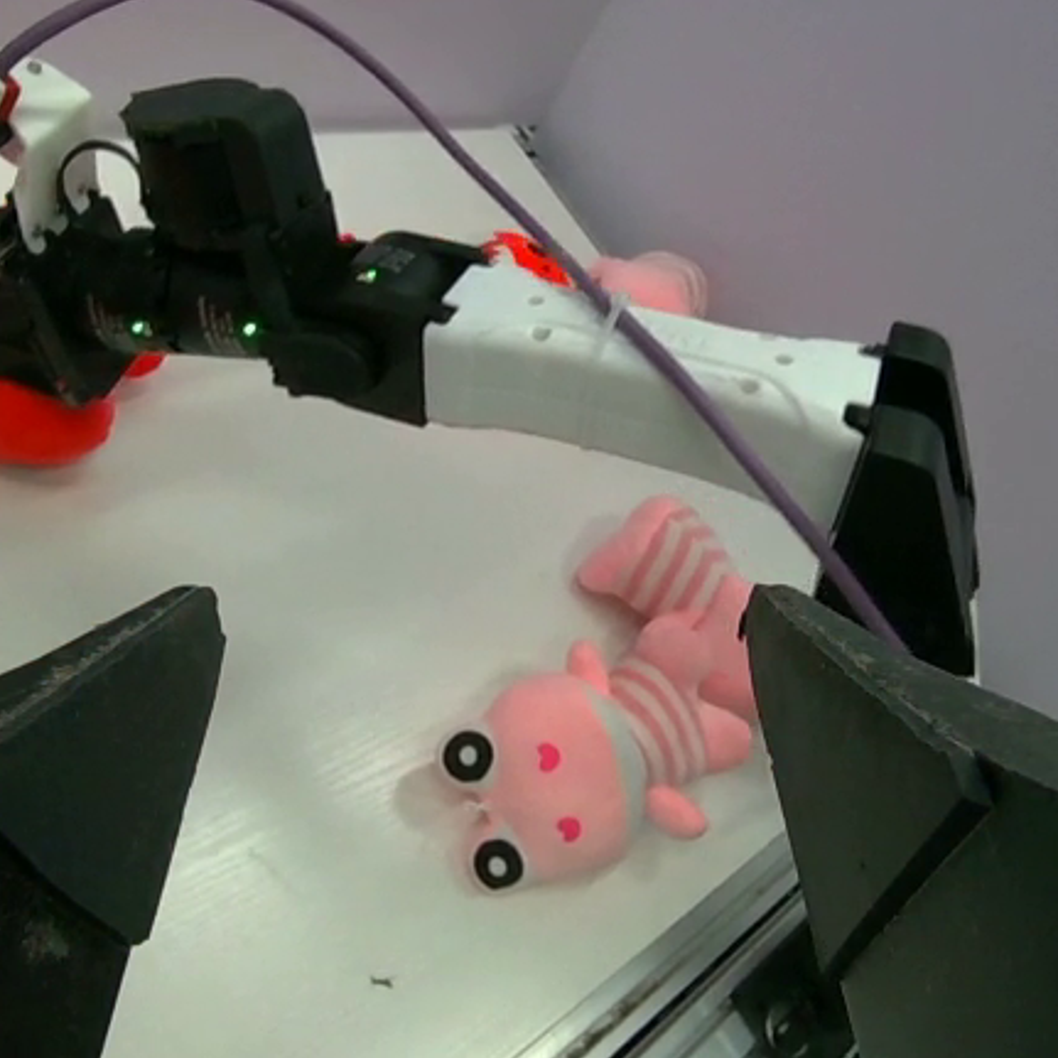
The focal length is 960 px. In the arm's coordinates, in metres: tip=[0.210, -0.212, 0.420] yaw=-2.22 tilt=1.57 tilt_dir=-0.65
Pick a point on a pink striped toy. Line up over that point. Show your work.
Pink striped toy: pixel (587, 752)
Going straight down, the gripper lands at: (123, 1041)
Gap right in the picture ≈ 0.206 m
Gap up in the picture ≈ 0.147 m
Picture right, in the arm's axes = (cos(yaw), sin(yaw)) = (cos(-2.22), sin(-2.22)) = (-0.605, -0.797)
Picture up, in the arm's axes = (-sin(yaw), cos(yaw)) = (0.797, -0.605)
Move = gap right × picture right + gap up × picture up = 0.206 × (-0.605, -0.797) + 0.147 × (0.797, -0.605) = (-0.007, -0.253) m
New position = tip + move = (0.210, -0.212) + (-0.007, -0.253) = (0.203, -0.465) m
Distance to move = √((-0.007)² + (-0.253)²) = 0.253 m
Lined up to begin with (within 0.02 m)? 0.253 ≥ 0.02, so no
